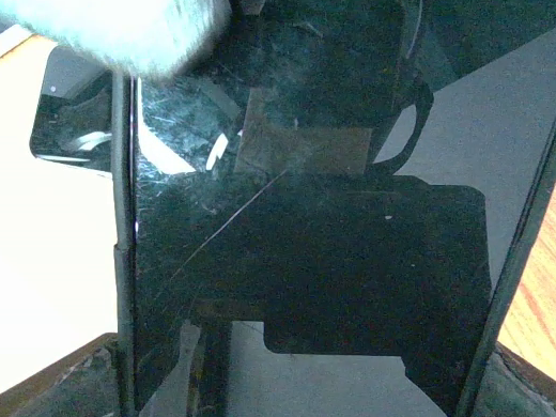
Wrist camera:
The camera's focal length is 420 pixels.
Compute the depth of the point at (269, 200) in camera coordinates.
3 inches
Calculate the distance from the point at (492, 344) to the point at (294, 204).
2 inches
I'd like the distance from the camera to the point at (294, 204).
3 inches
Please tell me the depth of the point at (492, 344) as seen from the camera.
3 inches
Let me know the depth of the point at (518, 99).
3 inches
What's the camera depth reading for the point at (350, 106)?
3 inches
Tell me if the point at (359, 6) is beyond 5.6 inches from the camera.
No
